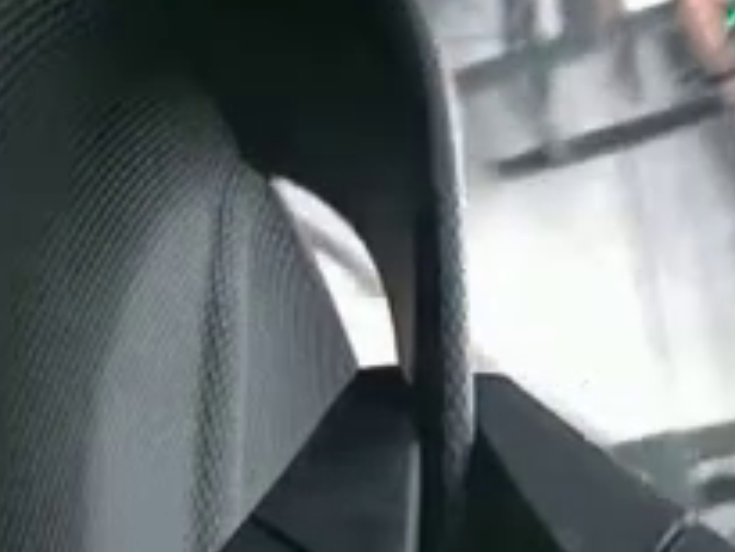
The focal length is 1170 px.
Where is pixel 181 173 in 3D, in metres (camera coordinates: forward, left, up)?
(0.163, 0.026, 0.014)

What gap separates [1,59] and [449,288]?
2.85 inches

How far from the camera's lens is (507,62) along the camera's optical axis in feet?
11.200

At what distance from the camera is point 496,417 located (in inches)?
3.70

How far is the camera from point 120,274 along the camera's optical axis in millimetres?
155

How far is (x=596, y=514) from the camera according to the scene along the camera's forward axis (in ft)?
0.250

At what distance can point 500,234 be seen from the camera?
355.7cm

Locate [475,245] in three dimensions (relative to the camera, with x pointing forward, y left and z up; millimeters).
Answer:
(3357, -305, 90)

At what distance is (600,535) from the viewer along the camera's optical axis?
0.241 ft

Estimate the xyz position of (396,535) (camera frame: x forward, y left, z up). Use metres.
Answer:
(0.073, -0.002, -0.016)

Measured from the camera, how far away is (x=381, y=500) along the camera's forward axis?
0.078 metres

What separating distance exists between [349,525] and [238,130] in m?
0.101

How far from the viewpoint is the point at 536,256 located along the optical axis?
147.84 inches

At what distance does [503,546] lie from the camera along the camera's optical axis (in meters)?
0.085
